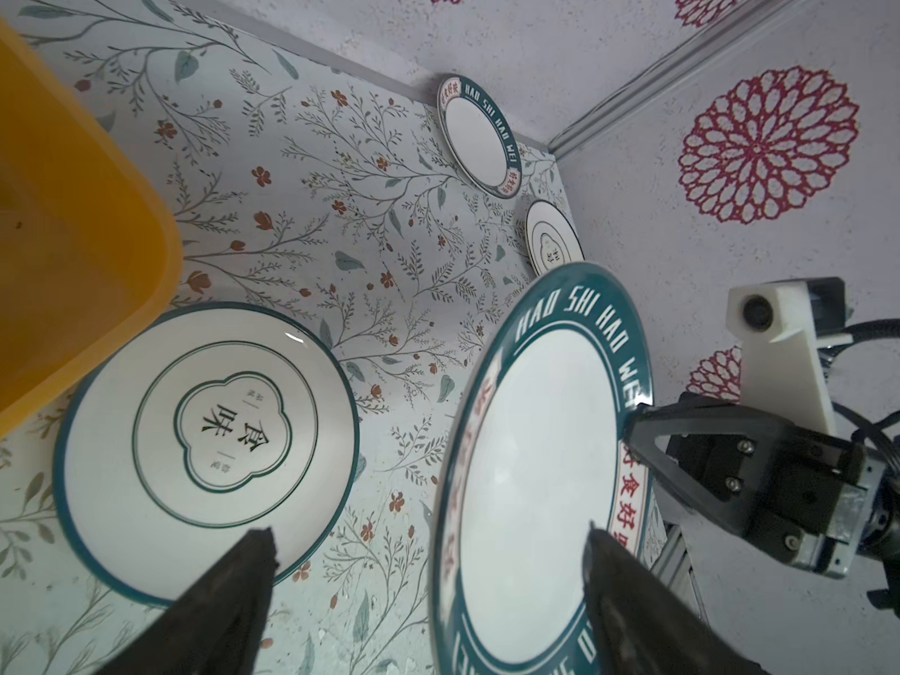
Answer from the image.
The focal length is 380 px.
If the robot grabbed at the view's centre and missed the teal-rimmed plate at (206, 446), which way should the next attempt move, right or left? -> left
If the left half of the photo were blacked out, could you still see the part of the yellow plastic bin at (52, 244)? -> no
